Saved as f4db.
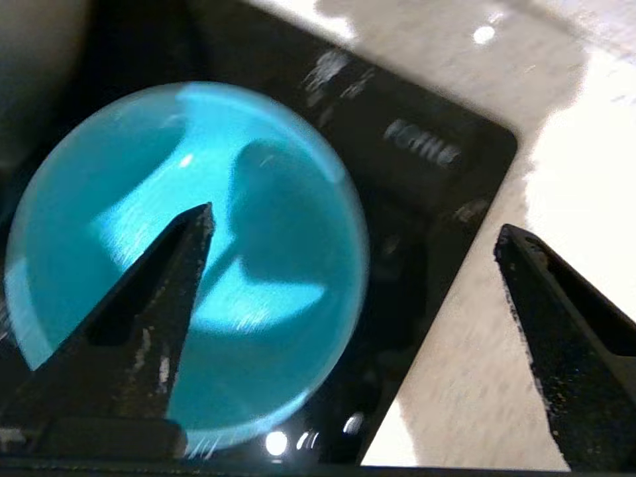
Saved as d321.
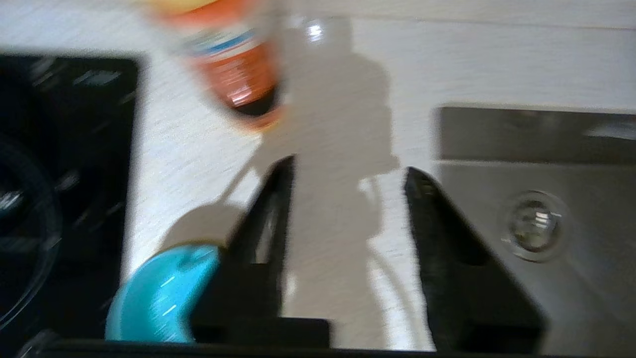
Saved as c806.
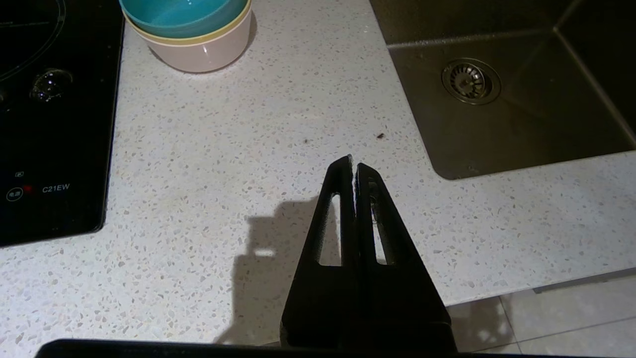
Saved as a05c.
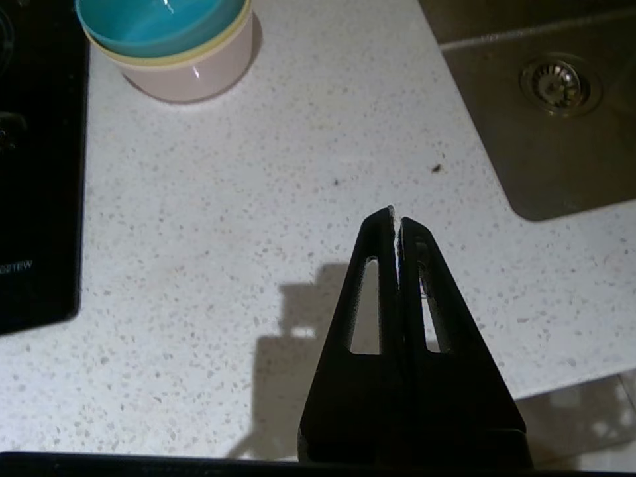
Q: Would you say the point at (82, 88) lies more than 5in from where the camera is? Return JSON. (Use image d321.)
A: {"answer": true}
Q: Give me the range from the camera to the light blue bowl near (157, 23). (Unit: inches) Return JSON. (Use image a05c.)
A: {"answer_in": 14.6}
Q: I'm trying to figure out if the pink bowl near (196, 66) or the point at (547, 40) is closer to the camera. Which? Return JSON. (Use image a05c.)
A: {"answer": "pink bowl near (196, 66)"}
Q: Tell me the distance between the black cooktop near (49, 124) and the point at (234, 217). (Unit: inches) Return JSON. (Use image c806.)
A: {"answer_in": 8.2}
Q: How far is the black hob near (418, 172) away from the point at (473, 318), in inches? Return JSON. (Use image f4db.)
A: {"answer_in": 2.9}
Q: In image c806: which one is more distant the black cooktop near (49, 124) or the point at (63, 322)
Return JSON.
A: {"answer": "black cooktop near (49, 124)"}
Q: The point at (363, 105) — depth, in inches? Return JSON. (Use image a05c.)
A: {"answer_in": 13.5}
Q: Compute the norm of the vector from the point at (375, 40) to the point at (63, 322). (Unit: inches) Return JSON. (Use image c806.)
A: {"answer_in": 15.9}
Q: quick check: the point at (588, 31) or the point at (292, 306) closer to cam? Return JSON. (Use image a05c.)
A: {"answer": "point at (292, 306)"}
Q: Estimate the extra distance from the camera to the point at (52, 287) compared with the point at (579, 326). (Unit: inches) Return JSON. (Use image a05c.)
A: {"answer_in": 1.8}
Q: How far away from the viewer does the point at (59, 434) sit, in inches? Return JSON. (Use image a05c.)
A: {"answer_in": 10.4}
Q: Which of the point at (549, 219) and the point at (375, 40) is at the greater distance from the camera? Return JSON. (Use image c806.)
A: {"answer": "point at (375, 40)"}
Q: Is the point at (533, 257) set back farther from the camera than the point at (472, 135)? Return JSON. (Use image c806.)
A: {"answer": false}
